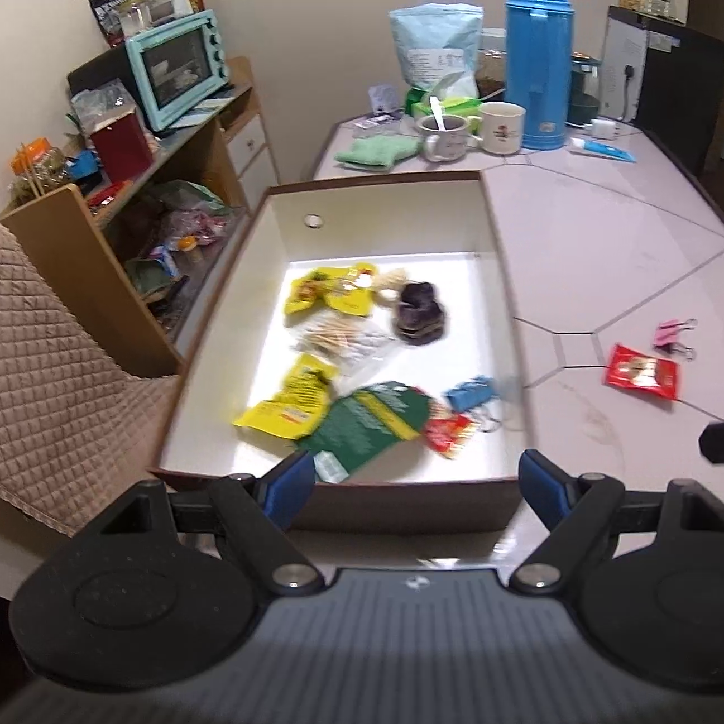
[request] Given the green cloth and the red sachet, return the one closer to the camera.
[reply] The red sachet.
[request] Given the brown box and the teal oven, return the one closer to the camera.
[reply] The brown box.
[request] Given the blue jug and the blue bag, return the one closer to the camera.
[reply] The blue jug.
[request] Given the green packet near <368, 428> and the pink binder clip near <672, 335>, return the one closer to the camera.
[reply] The green packet.
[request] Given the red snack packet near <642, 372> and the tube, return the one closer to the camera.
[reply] The red snack packet.
